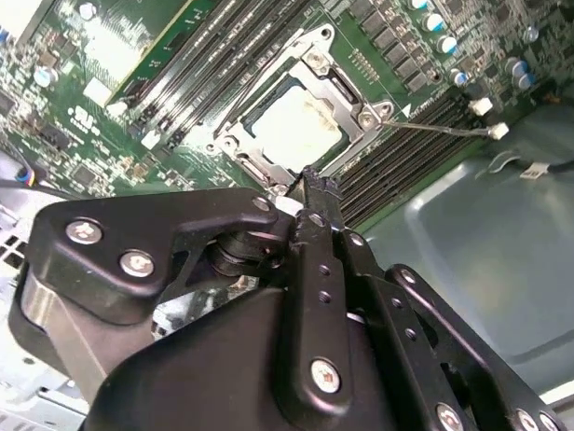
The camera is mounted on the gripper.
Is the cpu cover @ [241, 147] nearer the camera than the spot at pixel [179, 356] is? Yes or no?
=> No
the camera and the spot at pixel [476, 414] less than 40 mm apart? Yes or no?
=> No
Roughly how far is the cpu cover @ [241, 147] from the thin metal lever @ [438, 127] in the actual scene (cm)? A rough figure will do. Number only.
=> 12
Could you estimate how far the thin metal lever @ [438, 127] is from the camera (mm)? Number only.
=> 223
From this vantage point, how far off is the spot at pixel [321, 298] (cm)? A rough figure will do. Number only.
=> 8
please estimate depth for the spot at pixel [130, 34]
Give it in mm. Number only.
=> 195
